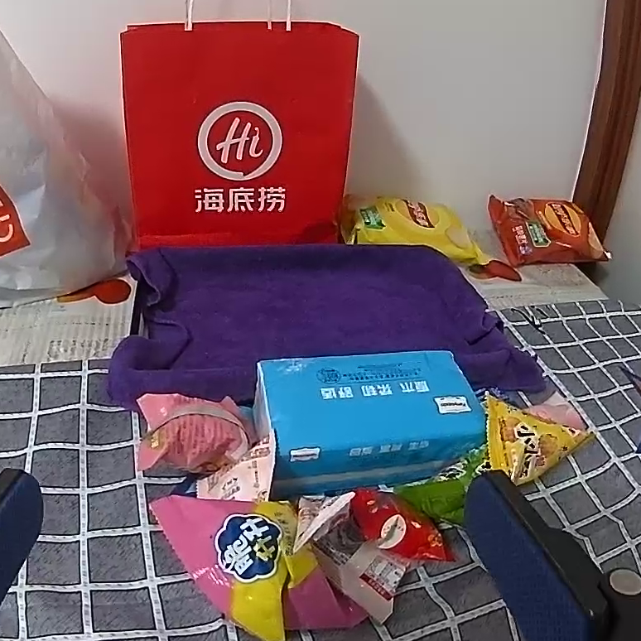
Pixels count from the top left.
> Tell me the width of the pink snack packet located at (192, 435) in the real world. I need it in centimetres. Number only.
4.9
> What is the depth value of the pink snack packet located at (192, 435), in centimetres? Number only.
32.0
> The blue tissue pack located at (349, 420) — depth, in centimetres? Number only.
32.5
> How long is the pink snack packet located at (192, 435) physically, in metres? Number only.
0.070
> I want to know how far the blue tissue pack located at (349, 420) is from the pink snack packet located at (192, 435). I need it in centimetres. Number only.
10.2
